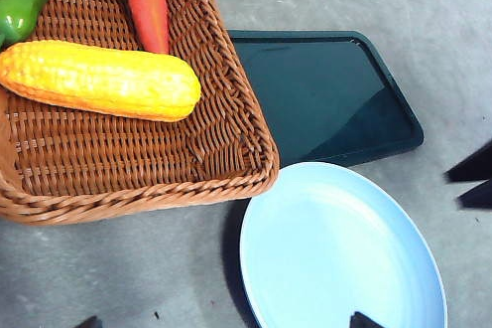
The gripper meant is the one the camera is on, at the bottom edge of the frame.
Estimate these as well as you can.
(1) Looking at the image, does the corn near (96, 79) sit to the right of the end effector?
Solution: no
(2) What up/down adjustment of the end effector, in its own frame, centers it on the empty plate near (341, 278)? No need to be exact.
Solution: For the arm to point straight at the empty plate near (341, 278), its up/down shift in the gripper frame is 11 centimetres down.
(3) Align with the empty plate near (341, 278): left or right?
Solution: To line up with the empty plate near (341, 278), the gripper must shift right.
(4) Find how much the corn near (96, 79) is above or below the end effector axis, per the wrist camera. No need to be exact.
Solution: Seen from the wrist camera, the corn near (96, 79) sits off the gripper axis vertically, at 5 centimetres up.
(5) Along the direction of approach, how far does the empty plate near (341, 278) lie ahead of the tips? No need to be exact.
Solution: The forward offset of the empty plate near (341, 278) from the gripper's fingertips along the gripper's pointing direction is 24 centimetres.
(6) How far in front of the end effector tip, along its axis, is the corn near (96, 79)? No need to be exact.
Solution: For the fingertips to be even with the corn near (96, 79), the arm must advance 21 centimetres.
